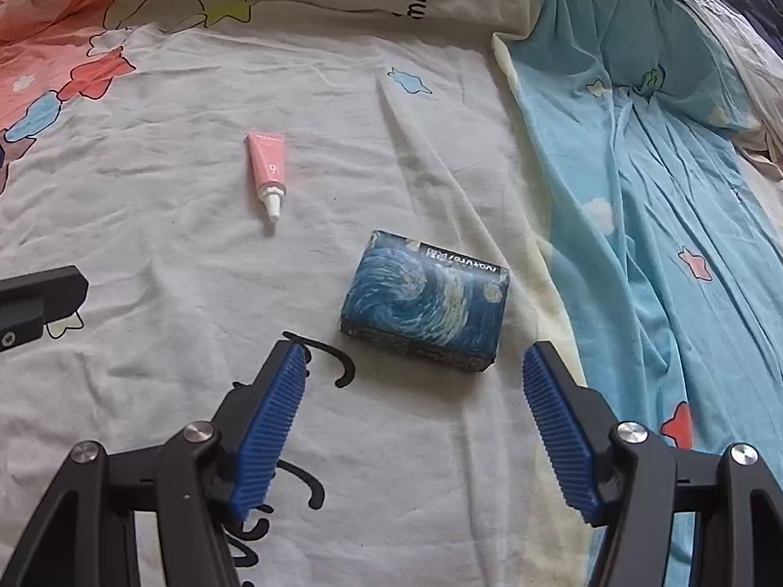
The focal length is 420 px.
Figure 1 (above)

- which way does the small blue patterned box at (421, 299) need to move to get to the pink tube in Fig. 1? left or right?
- left
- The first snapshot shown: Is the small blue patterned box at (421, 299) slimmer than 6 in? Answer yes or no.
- yes
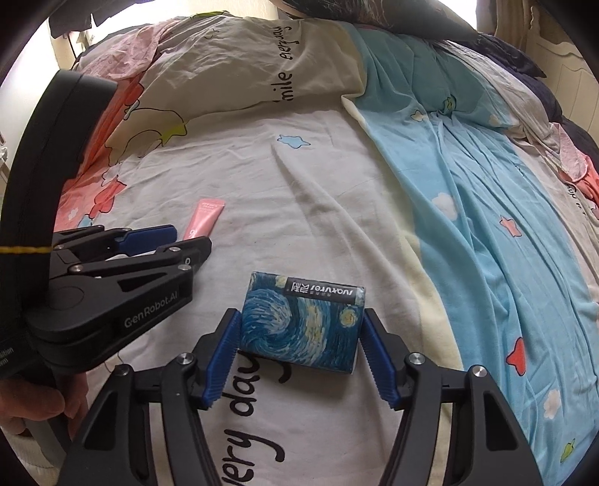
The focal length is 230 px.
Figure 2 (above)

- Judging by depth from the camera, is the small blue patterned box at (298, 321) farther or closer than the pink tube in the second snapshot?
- closer
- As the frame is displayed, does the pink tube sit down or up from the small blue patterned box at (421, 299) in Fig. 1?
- up
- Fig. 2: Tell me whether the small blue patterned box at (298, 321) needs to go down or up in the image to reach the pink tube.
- up
